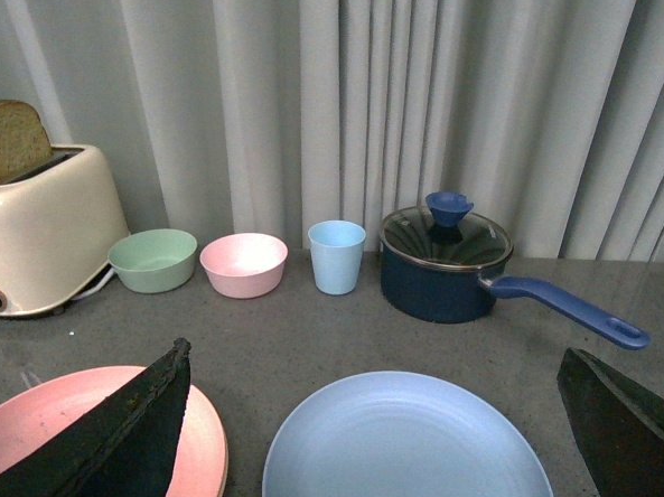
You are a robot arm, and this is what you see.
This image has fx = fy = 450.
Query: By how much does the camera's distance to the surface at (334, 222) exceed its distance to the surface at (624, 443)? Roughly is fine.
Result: Approx. 54cm.
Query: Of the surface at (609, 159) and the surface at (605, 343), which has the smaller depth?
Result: The surface at (605, 343).
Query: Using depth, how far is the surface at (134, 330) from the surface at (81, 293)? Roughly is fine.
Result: Approx. 12cm.
